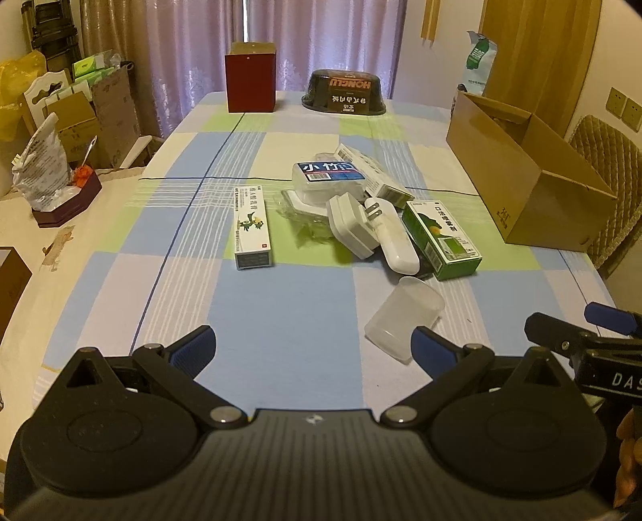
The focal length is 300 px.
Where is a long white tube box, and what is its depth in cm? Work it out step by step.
Location: (253, 229)
Opposite edges: (234, 229), (267, 225)
Span in the image = sqrt((267 - 234)**2 + (229 - 225)**2) = 33 px
Physical span ~ 3.7 cm
Distance = focal length * physical span / span in the image = 300 * 3.7 / 33 = 33.6 cm
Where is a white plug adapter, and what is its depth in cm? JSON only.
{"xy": [353, 225], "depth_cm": 30.3}
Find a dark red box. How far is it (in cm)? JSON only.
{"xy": [251, 82], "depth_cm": 56.7}
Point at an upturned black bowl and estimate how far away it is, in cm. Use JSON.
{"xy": [345, 94], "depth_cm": 61.9}
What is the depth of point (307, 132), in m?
0.560
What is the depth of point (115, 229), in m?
0.353
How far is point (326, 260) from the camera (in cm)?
33.7
